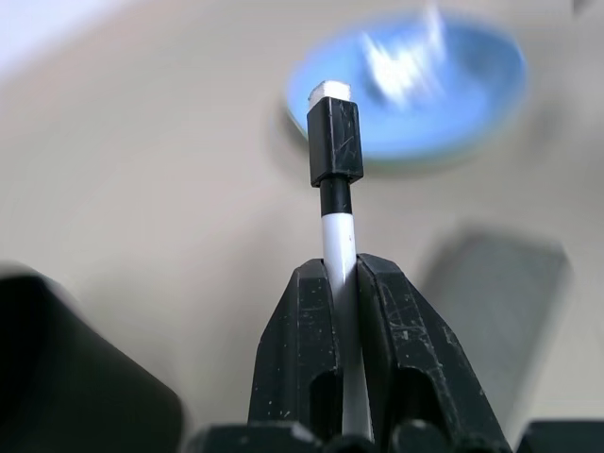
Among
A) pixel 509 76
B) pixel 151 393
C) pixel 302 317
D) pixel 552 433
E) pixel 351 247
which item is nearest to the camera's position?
pixel 552 433

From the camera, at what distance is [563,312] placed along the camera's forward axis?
0.211 meters

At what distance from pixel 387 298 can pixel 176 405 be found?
187 millimetres

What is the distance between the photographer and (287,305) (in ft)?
0.249

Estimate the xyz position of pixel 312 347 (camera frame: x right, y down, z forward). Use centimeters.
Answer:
(0.2, 2.0, 6.4)

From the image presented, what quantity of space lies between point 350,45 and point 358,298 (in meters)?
0.352

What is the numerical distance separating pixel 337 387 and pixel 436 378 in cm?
1.6

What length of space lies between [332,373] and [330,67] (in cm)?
35.8

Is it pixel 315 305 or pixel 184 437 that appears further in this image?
pixel 184 437

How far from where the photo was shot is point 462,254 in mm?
237

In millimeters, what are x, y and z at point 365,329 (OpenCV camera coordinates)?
(14, 21, 80)

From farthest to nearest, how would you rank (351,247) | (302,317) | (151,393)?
(151,393)
(351,247)
(302,317)

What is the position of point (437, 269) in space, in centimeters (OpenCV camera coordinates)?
(8.6, 2.5, 23.5)

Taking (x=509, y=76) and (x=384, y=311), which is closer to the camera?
(x=384, y=311)

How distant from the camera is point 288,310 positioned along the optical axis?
7.4 centimetres

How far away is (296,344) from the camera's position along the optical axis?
6.4 cm

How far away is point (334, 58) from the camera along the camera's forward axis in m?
0.371

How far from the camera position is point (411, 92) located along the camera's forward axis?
0.336 meters

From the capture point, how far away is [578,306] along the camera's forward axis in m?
0.212

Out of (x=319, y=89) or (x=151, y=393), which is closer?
(x=319, y=89)

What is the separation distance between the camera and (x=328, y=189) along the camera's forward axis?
104 mm

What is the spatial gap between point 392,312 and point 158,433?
0.178m

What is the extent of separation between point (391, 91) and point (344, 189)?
0.899ft
